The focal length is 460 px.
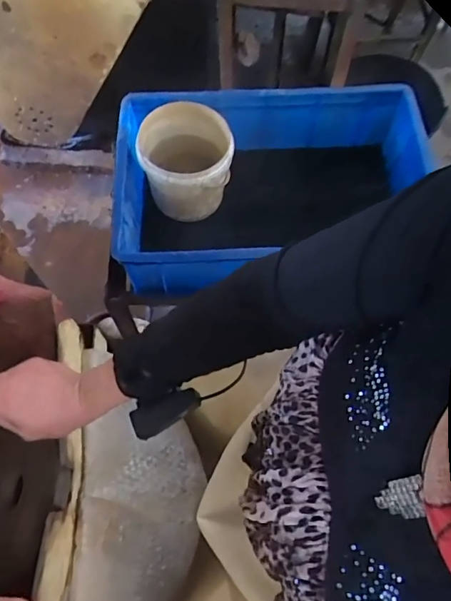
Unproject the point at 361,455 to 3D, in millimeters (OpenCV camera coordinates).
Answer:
(85, 97, 291)

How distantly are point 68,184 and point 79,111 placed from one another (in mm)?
312

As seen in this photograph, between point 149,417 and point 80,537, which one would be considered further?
point 80,537

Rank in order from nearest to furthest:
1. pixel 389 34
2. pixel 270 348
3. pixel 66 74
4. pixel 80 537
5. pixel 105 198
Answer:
pixel 270 348 → pixel 80 537 → pixel 66 74 → pixel 105 198 → pixel 389 34

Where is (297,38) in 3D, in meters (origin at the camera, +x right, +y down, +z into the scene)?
(0.342, -1.237, 2.188)

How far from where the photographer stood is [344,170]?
3.103 ft

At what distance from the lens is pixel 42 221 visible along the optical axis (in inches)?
66.54

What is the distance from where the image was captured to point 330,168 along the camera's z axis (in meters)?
0.96

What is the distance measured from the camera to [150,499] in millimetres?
623

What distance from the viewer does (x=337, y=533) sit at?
290 mm

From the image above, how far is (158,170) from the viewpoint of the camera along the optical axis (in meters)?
0.75

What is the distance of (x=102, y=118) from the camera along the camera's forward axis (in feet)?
5.03

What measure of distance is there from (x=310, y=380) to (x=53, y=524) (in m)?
0.34

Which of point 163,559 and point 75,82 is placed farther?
point 75,82

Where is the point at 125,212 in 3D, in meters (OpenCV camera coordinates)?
(-0.162, -0.143, 0.751)

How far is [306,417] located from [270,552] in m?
0.10

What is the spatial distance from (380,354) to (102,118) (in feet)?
4.82

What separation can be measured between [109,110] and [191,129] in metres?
0.78

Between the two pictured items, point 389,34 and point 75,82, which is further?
point 389,34

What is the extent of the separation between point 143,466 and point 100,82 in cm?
110.6

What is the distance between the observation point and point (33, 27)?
1.16 metres

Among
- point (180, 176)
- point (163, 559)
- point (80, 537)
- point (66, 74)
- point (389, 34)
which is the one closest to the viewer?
point (80, 537)

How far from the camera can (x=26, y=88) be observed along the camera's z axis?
52.51 inches
